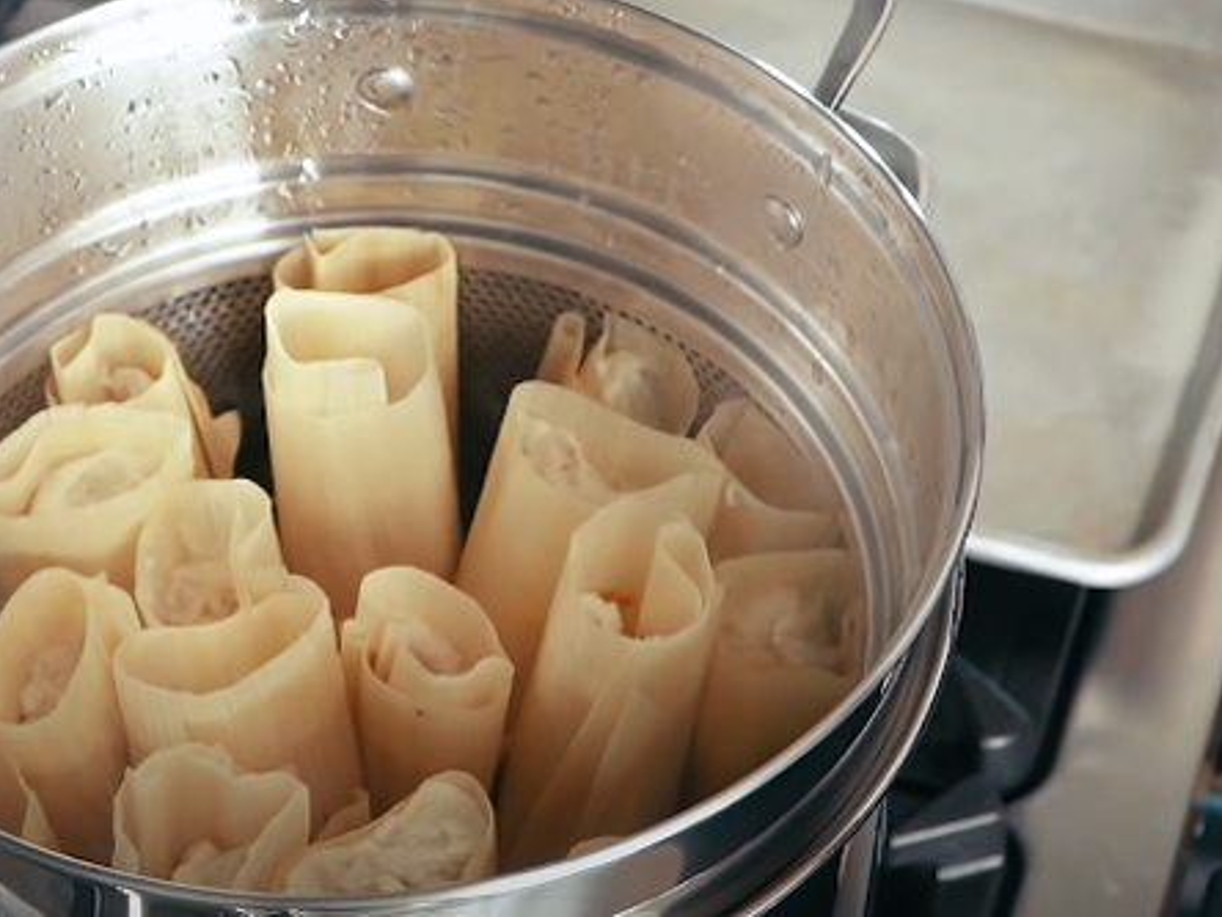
Question: What's the distance to the rolled corn husk seen at (612,684) from the camera position? [centimeters] Leave out the unit.
Answer: 83.0

Question: Depth estimate for pixel (188,287), please. [centimeters] Leave out the unit.
Answer: 92.7

Question: Tell me the distance between the camera and pixel (273,210). [centimeters] Leave out the unit.
Answer: 92.5

